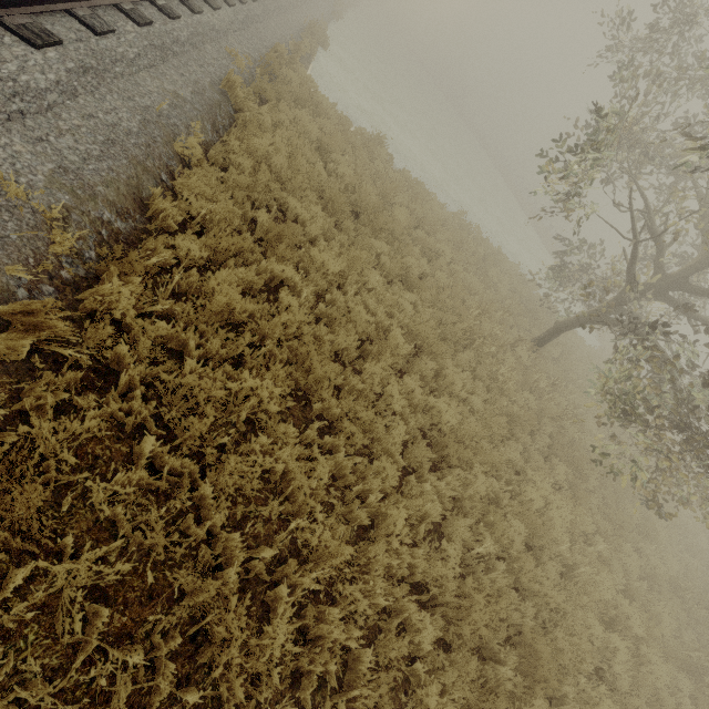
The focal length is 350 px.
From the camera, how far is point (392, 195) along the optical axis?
437 inches

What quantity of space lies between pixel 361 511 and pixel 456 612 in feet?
5.76

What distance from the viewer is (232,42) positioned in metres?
9.19

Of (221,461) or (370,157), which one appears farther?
(370,157)

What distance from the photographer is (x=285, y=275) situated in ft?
18.6

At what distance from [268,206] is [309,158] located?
2.72 meters

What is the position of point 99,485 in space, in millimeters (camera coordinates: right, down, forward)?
(-2226, 1144, 3090)

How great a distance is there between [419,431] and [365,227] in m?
5.47

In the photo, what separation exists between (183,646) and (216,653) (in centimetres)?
37

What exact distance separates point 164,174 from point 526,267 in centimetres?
2297

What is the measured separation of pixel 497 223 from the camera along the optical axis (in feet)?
86.0

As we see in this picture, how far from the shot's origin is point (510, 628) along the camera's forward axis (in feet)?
15.6

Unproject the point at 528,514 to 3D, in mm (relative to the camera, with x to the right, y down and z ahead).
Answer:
(2970, 2725, 6035)

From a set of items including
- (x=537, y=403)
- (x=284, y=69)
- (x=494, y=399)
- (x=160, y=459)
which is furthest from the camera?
(x=284, y=69)

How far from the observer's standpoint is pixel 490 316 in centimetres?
1105

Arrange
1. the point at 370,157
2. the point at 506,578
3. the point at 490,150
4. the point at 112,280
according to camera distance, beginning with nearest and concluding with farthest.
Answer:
1. the point at 112,280
2. the point at 506,578
3. the point at 370,157
4. the point at 490,150

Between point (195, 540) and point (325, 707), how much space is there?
1.80m

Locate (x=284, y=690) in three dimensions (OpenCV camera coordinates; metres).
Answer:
(-0.62, 2.98, 3.15)

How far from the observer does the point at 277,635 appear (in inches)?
115

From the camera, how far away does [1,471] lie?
2.60 meters

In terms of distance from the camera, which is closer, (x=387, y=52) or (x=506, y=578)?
(x=506, y=578)

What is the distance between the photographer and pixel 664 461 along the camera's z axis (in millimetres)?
6777

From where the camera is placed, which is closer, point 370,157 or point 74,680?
point 74,680
